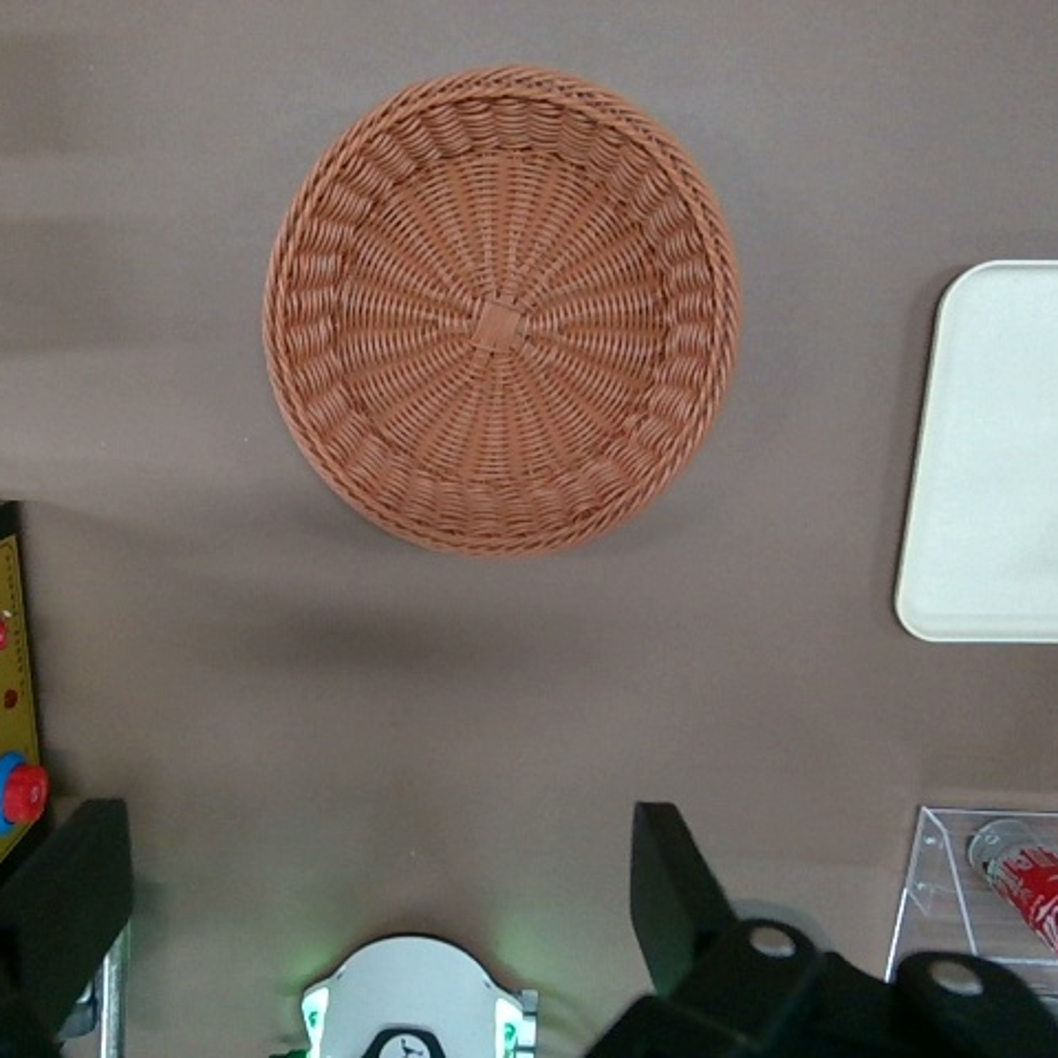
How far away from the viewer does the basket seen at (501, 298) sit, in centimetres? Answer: approximately 56.2 centimetres
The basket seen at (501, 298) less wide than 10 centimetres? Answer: nope
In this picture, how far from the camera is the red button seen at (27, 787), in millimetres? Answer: approximately 635 millimetres
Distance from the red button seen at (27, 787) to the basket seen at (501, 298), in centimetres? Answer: approximately 49.6 centimetres
